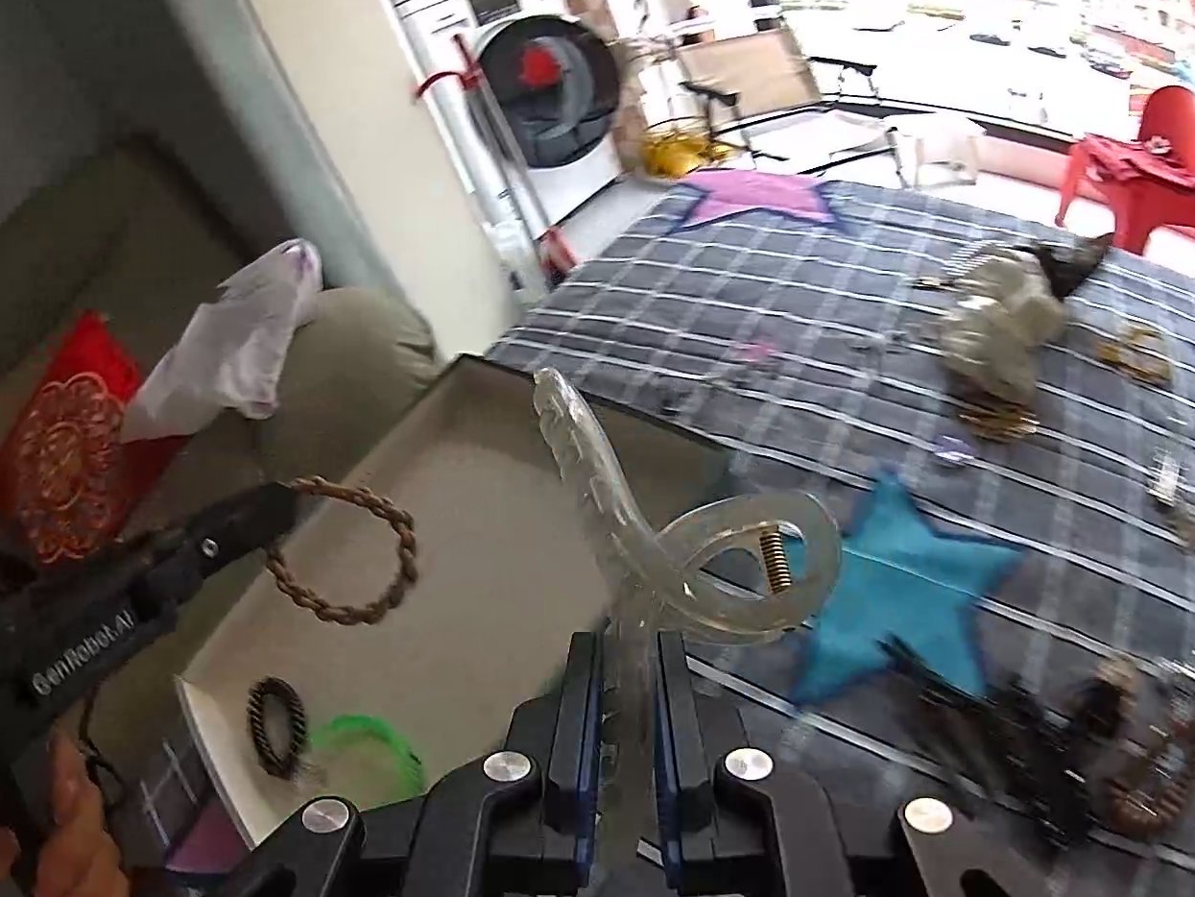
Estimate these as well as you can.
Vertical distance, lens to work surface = 0.238 m
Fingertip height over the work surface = 0.118 m
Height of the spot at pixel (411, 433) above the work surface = 0.017 m
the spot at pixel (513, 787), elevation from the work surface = 0.164 m
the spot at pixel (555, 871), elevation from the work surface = 0.165 m
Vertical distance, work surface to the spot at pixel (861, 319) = 0.000 m
